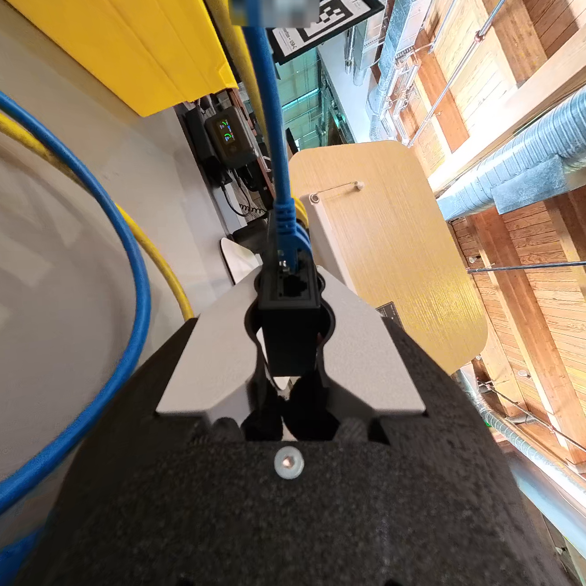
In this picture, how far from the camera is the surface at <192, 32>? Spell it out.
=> One hundred eighty-four millimetres.
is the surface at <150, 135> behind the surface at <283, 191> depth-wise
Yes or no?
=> Yes.
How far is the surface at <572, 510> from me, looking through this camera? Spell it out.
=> Three thousand three hundred ninety-four millimetres.
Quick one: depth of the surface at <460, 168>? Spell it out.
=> Three thousand one hundred thirty-one millimetres.
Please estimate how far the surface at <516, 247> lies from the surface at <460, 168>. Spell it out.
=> One thousand four hundred seventy-three millimetres.
